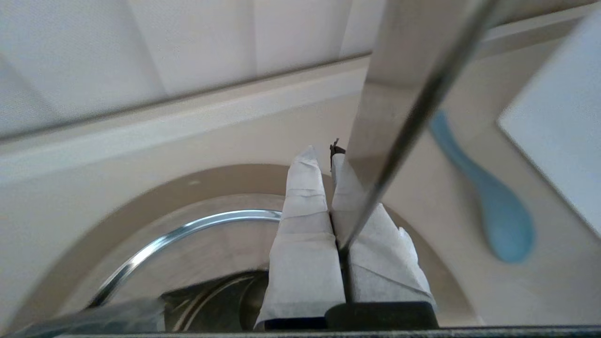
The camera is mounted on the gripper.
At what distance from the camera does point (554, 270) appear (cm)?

~23.4 cm

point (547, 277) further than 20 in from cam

no

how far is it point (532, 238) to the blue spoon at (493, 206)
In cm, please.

~3.7 cm

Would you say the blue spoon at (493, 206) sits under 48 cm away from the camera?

yes

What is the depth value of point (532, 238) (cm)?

~24.3 cm

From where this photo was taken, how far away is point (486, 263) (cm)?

~23.4 cm

